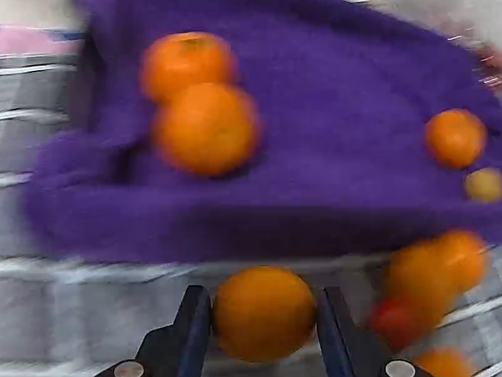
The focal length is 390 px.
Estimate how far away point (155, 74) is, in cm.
17.5
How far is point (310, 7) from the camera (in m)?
0.286
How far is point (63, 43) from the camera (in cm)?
20.1
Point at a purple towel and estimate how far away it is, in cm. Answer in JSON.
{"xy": [344, 83], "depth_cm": 26.8}
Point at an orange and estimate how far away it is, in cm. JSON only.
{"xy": [263, 308], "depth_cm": 10.5}
